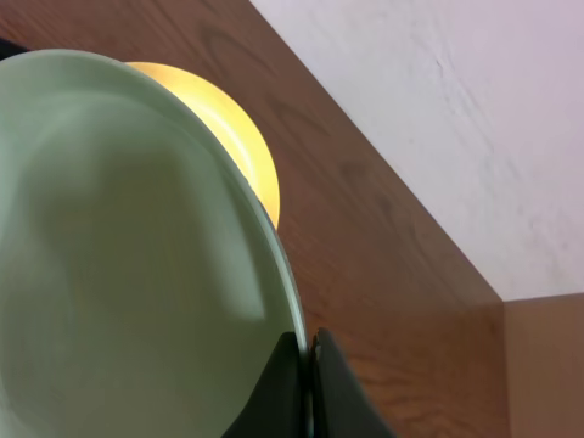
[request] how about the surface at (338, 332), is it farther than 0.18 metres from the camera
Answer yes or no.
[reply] Yes
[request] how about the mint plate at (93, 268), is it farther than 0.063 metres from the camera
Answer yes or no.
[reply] Yes
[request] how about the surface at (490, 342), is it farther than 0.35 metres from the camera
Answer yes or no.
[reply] Yes
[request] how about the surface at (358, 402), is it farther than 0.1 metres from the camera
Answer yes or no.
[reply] No
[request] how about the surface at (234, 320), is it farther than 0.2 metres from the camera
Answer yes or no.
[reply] No
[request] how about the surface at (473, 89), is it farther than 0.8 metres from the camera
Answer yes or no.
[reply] No
